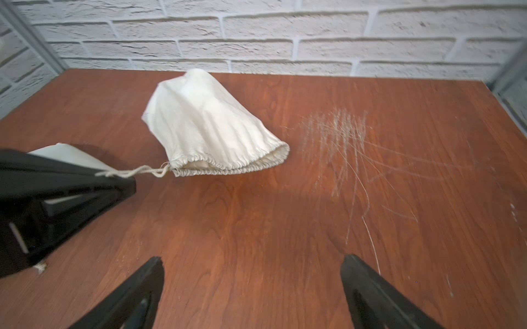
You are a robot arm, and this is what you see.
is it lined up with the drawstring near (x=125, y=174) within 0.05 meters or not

no

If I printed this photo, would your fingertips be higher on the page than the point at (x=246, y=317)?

yes

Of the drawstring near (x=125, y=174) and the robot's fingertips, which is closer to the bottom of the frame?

the robot's fingertips

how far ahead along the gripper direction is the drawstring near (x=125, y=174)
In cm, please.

9.0

